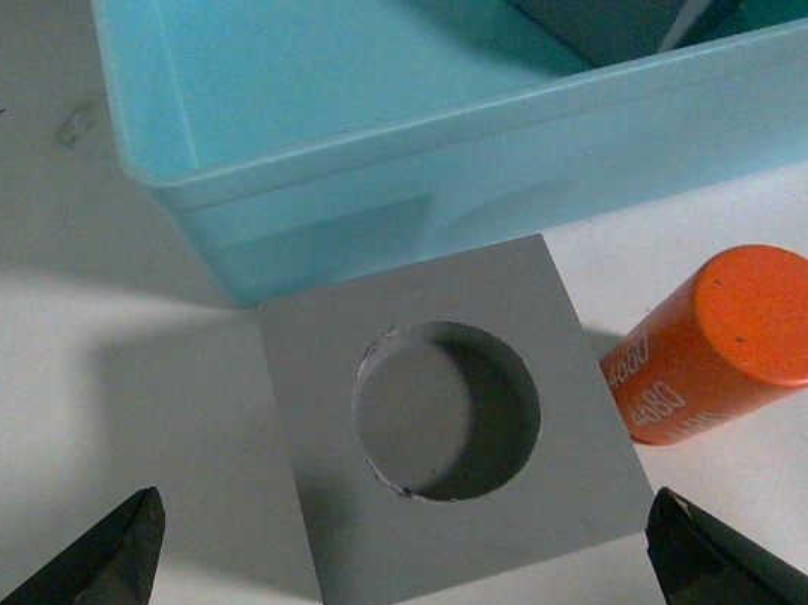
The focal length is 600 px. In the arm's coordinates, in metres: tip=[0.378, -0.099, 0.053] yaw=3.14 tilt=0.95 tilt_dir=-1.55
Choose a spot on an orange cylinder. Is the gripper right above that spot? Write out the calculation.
Orange cylinder: pixel (727, 346)
Going straight down, the gripper lands at: (376, 541)
Gap right in the picture ≈ 0.100 m
Gap up in the picture ≈ 0.054 m
Picture right, in the arm's axes = (cos(yaw), sin(yaw)) = (cos(3.14), sin(3.14)) = (-1.000, 0.002)
Picture up, in the arm's axes = (-sin(yaw), cos(yaw)) = (-0.002, -1.000)
Move = gap right · picture right + gap up · picture up = 0.100 · (-1.000, 0.002) + 0.054 · (-0.002, -1.000) = (-0.100, -0.054) m
Goal = tip + move = (0.378, -0.099) + (-0.100, -0.054) = (0.278, -0.153) m
Length of the move = √((-0.100)² + (-0.054)²) = 0.114 m
Lined up (within 0.02 m)? 0.114 ≥ 0.02, so no
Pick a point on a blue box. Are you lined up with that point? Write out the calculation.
Blue box: pixel (341, 138)
Going straight down, the gripper lands at: (376, 541)
Gap right in the picture ≈ -0.009 m
Gap up in the picture ≈ 0.102 m
Picture right, in the arm's axes = (cos(yaw), sin(yaw)) = (cos(3.14), sin(3.14)) = (-1.000, 0.002)
Picture up, in the arm's axes = (-sin(yaw), cos(yaw)) = (-0.002, -1.000)
Move = gap right · picture right + gap up · picture up = -0.009 · (-1.000, 0.002) + 0.102 · (-0.002, -1.000) = (0.009, -0.102) m
Goal = tip + move = (0.378, -0.099) + (0.009, -0.102) = (0.387, -0.201) m
Length of the move = √(0.009² + (-0.102)²) = 0.102 m
Lined up (within 0.02 m)? 0.102 ≥ 0.02, so no
